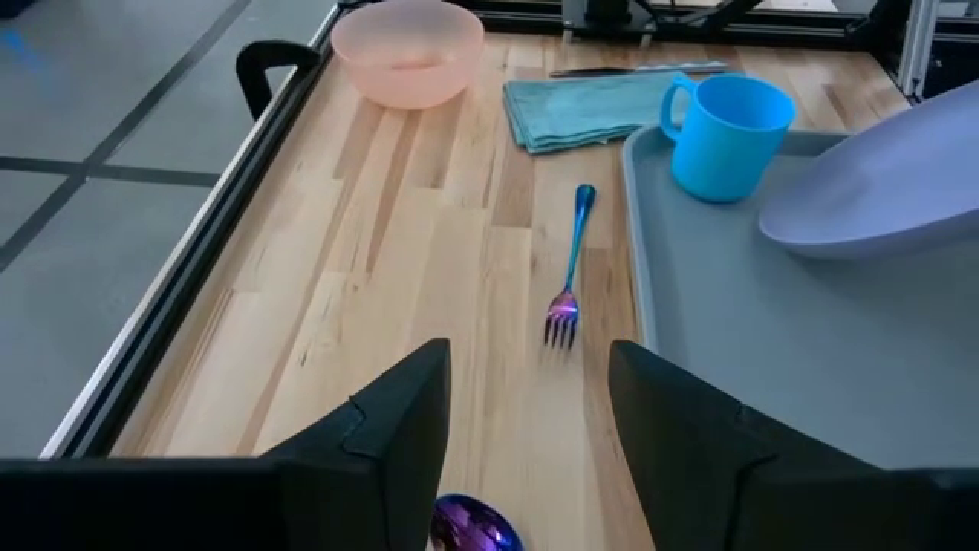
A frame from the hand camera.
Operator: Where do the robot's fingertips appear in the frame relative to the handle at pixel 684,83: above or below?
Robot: below
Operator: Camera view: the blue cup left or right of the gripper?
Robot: right
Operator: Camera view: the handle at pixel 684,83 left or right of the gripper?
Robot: right
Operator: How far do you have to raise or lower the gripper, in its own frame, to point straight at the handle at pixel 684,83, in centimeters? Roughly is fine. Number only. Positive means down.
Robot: -7
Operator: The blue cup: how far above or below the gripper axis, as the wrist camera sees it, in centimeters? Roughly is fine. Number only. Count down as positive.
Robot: -3
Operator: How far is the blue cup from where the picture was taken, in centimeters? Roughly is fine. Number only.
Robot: 43
